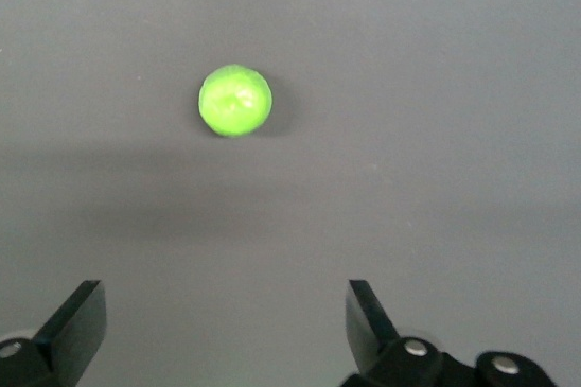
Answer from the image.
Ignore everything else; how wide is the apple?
Around 74 mm
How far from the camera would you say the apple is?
Around 397 mm
